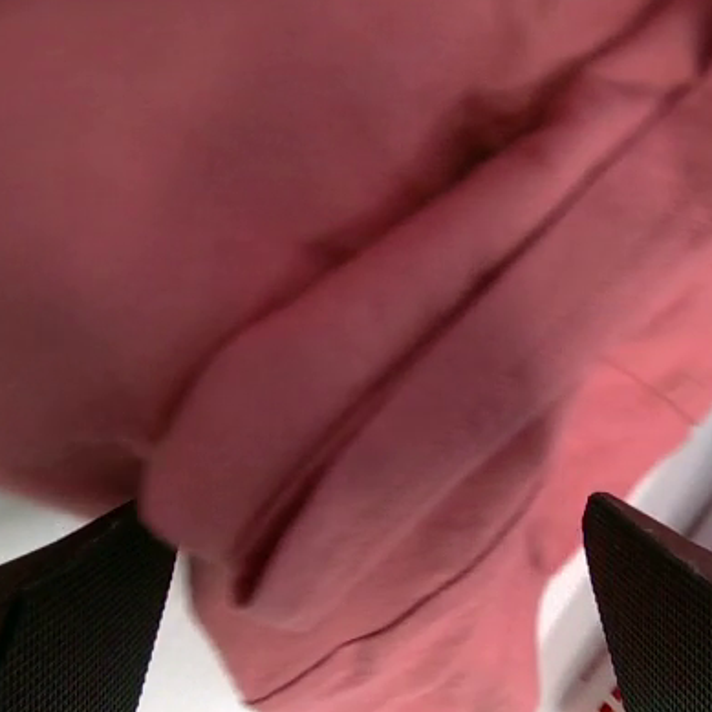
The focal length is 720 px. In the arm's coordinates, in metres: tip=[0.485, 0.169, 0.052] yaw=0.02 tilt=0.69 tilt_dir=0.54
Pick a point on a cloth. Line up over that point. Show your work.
Cloth: pixel (346, 269)
Spot straight below the gripper: (375, 497)
Gap right in the picture ~ 0.003 m
Gap up in the picture ~ 0.044 m
Picture right, in the arm's axes = (cos(yaw), sin(yaw)) = (cos(0.02), sin(0.02)) = (1.000, 0.020)
Picture up, in the arm's axes = (-sin(yaw), cos(yaw)) = (-0.020, 1.000)
Move = gap right * picture right + gap up * picture up = 0.003 * (1.000, 0.020) + 0.044 * (-0.020, 1.000) = (0.002, 0.044) m
New position = tip + move = (0.485, 0.169) + (0.002, 0.044) = (0.487, 0.213) m
Length of the move = sqrt(0.002**2 + 0.044**2) = 0.044 m
Lined up already (within 0.02 m)? 0.044 >= 0.02, so no
